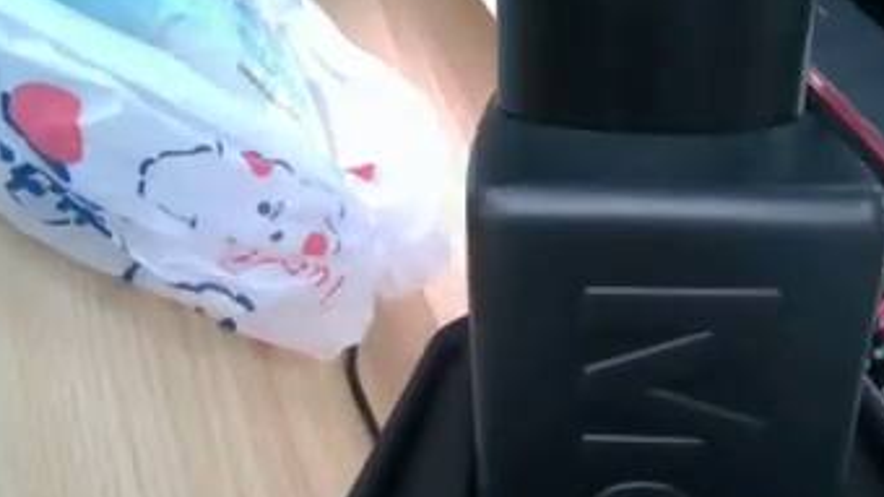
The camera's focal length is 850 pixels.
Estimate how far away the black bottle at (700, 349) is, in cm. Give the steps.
Actual span ≈ 3.3 cm
Edge pixels: (474, 349), (867, 349)
Span in the image = 867 − 474 = 393 px
Depth = focal length × actual span ÷ span in the image = 850 × 3.3 ÷ 393 = 7.1 cm
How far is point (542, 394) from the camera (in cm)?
7.4
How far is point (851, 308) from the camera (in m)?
0.070
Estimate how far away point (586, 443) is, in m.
0.076
